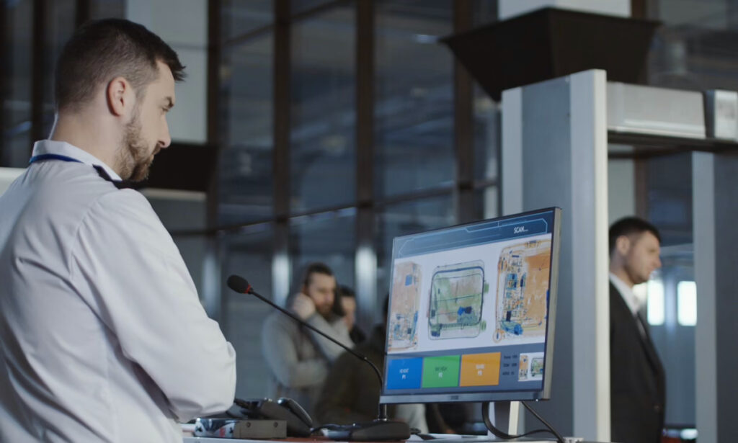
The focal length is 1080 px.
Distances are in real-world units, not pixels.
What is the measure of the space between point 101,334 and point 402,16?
593 centimetres

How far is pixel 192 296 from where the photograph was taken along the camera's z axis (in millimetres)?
1676

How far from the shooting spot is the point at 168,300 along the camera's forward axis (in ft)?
5.35

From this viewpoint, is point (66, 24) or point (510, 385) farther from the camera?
point (66, 24)

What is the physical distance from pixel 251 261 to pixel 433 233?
666 centimetres

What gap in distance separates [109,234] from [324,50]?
674 cm

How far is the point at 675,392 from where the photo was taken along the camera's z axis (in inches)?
208

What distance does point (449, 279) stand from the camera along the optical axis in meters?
2.28

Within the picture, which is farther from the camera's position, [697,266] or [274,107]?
[274,107]

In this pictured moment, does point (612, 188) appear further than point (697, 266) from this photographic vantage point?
Yes

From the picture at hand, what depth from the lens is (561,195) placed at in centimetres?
274

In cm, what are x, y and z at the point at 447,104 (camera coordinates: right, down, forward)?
(49, -73, 673)

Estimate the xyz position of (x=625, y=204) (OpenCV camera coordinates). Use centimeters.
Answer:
(131, -8, 553)

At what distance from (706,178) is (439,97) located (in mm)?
3821

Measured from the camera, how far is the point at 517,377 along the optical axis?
6.78 ft

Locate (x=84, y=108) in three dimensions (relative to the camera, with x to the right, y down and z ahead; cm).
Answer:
(-46, -18, 174)

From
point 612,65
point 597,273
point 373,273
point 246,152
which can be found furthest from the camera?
point 246,152

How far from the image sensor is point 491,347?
2.14 m

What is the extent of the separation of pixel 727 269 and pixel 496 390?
4.05ft

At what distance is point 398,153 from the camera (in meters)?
7.26

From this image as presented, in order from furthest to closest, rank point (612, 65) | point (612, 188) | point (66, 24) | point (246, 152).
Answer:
point (66, 24) → point (246, 152) → point (612, 188) → point (612, 65)

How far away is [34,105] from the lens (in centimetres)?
1189

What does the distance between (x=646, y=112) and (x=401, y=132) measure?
14.7 ft
